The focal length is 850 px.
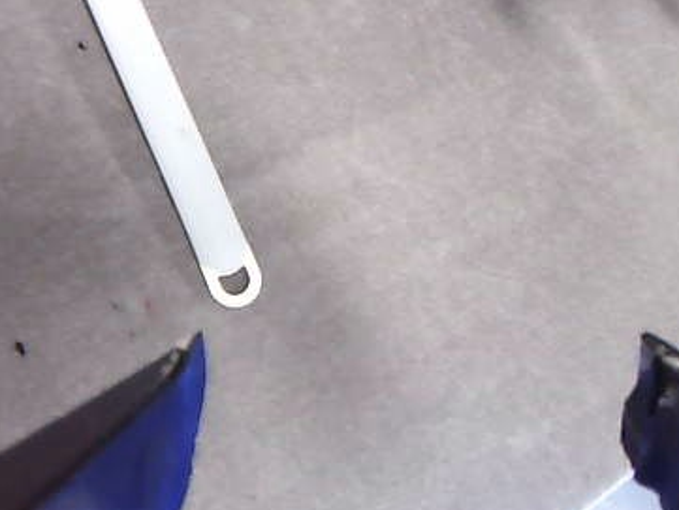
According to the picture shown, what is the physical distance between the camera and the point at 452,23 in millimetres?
391

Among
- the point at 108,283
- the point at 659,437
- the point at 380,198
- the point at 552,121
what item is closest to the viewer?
the point at 659,437

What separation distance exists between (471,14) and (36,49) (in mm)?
190

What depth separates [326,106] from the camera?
1.187 ft

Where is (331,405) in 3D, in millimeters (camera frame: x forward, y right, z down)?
(320, -2, 55)

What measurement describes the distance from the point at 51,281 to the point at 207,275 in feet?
0.174

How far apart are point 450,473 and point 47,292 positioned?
15.8cm

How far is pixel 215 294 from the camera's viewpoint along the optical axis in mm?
322

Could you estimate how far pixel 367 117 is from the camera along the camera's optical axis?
36.4cm

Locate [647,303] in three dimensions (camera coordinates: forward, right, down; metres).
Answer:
(0.362, 0.133, 0.021)

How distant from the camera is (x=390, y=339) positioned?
33.2 centimetres

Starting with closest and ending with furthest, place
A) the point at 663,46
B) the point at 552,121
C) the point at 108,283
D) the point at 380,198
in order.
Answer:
1. the point at 108,283
2. the point at 380,198
3. the point at 552,121
4. the point at 663,46

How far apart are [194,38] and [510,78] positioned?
0.143m

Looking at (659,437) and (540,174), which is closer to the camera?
(659,437)

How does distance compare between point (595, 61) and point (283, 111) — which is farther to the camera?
point (595, 61)

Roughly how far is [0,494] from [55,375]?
0.730 feet

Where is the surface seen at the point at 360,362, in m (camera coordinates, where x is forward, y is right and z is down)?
(0.327, 0.008, 0.040)

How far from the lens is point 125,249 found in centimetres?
32.4

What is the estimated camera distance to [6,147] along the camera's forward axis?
32.8 cm

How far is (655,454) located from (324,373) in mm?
208

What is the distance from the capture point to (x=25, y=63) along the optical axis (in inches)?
13.43

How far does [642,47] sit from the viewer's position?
0.412 metres
